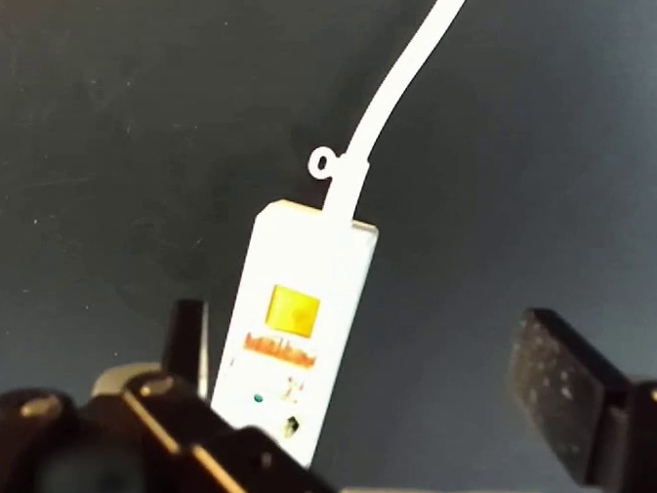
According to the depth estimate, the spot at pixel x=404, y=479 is 0.360 m from the camera.
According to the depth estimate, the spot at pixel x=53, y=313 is 0.375 m from the camera.
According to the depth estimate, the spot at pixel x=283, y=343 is 0.330 m from the camera.
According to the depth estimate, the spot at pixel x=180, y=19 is 0.329 m from the camera.
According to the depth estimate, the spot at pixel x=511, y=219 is 0.324 m from the camera.
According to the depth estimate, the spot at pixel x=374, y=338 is 0.346 m from the camera.
